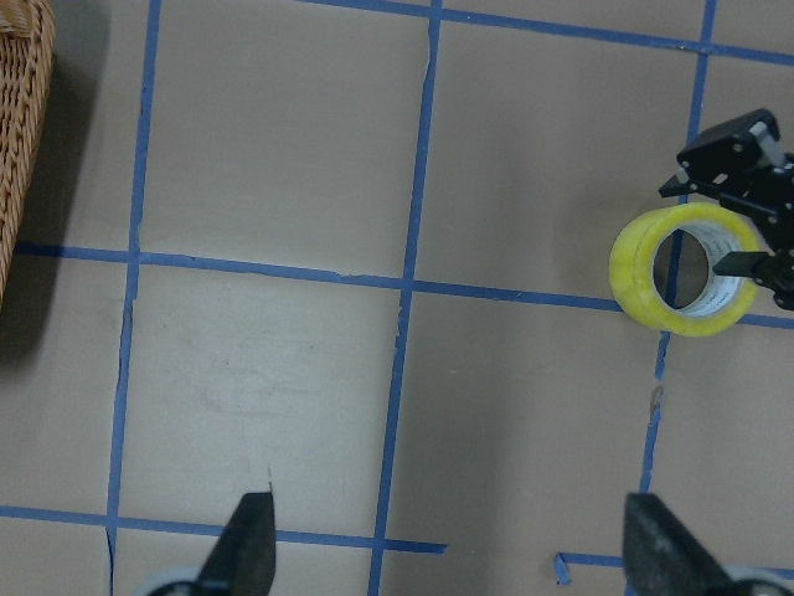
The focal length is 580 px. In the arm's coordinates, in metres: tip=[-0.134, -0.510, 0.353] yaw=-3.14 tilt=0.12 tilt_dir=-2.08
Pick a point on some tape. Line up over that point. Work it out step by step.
Tape: pixel (726, 297)
Spot straight below the gripper: (395, 359)
Error right in the image: about 0.283 m
Error up in the image: about 0.051 m
Image right, in the arm's axes = (cos(yaw), sin(yaw)) = (cos(-3.14), sin(-3.14)) = (-1.000, -0.002)
Image up, in the arm's axes = (-sin(yaw), cos(yaw)) = (0.002, -1.000)
Move = error right * image right + error up * image up = 0.283 * (-1.000, -0.002) + 0.051 * (0.002, -1.000) = (-0.283, -0.052) m
Target = tip + move = (-0.134, -0.510) + (-0.283, -0.052) = (-0.417, -0.562) m
Length of the move = sqrt((-0.283)^2 + (-0.052)^2) = 0.288 m
Already lined up (within 0.02 m)? 0.288 >= 0.02, so no
